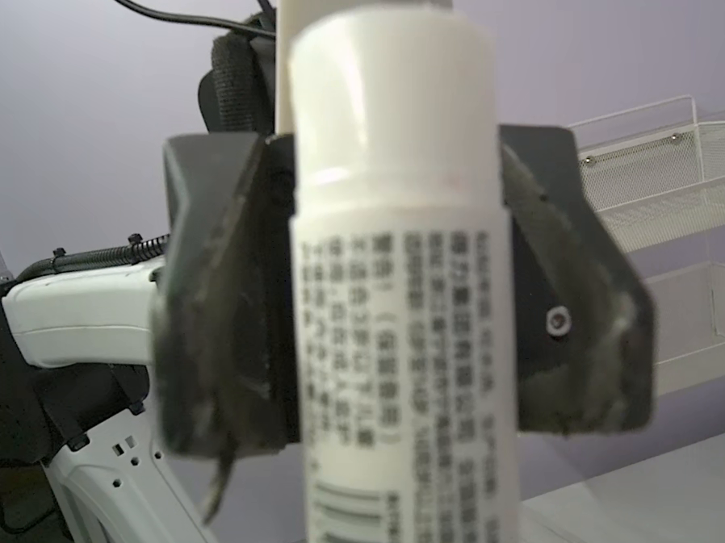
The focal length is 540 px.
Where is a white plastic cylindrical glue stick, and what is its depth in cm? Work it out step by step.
Location: (402, 225)
Edges: (301, 407), (515, 399)
Size in the image = sqrt((515 - 301)^2 + (407 - 399)^2) = 214 px
Real size: about 2.3 cm
Distance = focal length * real size / size in the image = 540 * 2.3 / 214 = 5.8 cm
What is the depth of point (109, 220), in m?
0.645
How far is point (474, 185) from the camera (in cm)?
5.7
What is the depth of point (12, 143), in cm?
61.6
